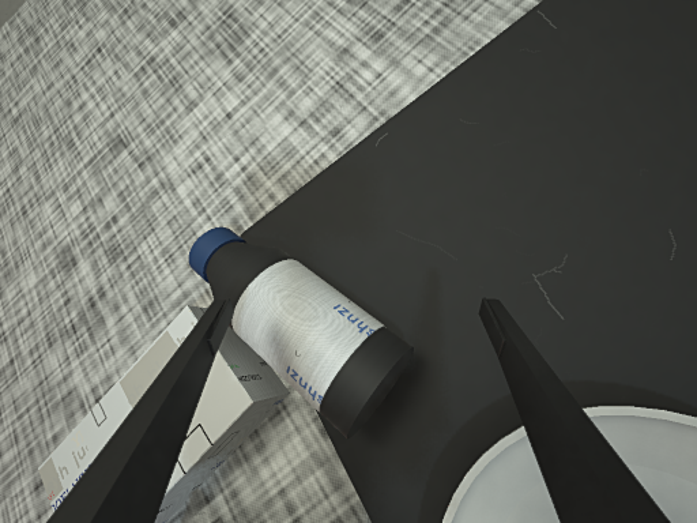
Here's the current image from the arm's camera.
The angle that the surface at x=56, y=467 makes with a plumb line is 90°.
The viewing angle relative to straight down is 23°.
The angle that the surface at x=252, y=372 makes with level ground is 90°.
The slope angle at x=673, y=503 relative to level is 0°.
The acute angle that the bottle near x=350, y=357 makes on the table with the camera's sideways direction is 37°.
